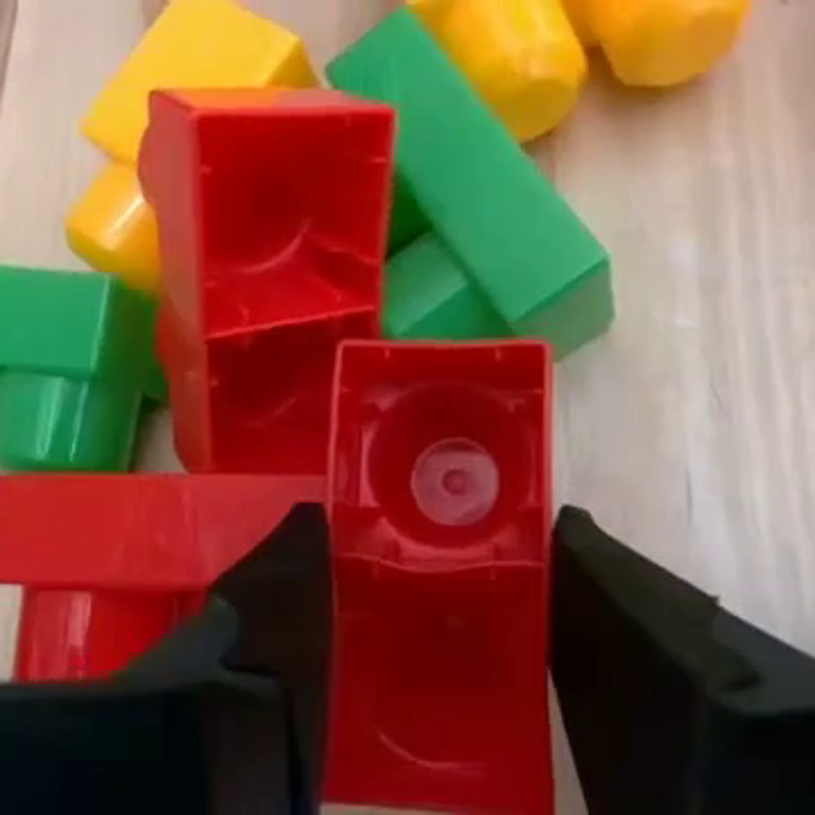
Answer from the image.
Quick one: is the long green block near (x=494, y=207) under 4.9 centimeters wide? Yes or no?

yes

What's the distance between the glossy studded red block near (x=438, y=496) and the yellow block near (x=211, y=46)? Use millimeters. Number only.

102

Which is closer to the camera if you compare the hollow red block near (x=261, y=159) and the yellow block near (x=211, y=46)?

hollow red block

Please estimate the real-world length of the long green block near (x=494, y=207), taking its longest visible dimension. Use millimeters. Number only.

73

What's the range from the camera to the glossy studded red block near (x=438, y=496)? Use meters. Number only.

0.101

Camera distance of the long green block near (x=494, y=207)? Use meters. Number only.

0.130

